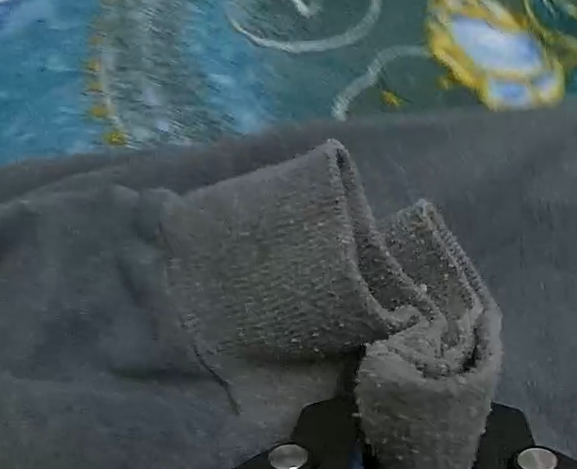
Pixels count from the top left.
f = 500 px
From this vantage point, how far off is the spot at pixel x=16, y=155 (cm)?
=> around 20.0 cm
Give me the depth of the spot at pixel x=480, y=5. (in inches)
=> around 9.5 in
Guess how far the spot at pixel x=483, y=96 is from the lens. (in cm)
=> around 22.1 cm
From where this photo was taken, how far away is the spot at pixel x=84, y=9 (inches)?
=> around 9.0 in
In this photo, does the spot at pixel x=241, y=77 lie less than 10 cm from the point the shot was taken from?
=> no
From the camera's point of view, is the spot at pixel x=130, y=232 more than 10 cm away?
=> yes
